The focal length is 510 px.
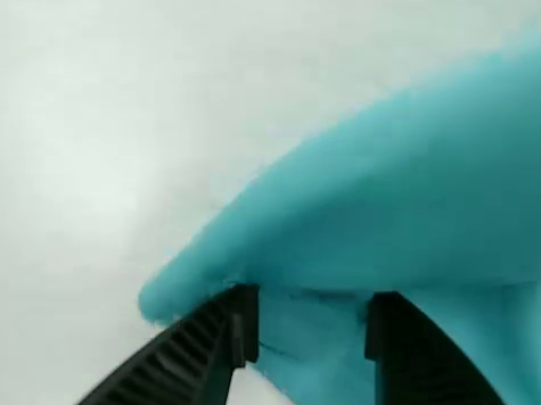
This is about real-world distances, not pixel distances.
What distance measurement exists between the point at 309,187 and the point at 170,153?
3.5 centimetres

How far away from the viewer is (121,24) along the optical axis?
0.12 metres

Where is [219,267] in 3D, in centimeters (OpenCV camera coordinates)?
(-1.3, 1.7, 13.0)

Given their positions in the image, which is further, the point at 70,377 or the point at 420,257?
the point at 70,377

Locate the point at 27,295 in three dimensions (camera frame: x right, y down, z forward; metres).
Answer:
(-0.067, 0.026, 0.142)

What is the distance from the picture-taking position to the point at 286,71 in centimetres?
11.8

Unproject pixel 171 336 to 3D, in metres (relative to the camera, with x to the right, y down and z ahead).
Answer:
(-0.021, 0.028, 0.107)

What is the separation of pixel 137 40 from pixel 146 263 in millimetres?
56

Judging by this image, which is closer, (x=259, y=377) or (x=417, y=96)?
(x=417, y=96)

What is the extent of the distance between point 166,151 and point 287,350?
6.1cm

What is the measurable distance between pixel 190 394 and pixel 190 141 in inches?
2.35

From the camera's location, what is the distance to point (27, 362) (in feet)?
0.49

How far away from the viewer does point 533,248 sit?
11.7 cm

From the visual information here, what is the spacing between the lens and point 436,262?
12.1 centimetres

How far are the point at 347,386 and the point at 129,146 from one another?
0.281 ft

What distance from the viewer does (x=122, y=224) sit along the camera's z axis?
0.13m

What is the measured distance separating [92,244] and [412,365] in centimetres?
8.6

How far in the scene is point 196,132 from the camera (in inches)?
4.90

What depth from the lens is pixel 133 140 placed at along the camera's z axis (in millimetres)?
126

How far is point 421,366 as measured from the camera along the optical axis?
0.10m

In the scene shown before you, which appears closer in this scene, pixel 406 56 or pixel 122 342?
pixel 406 56
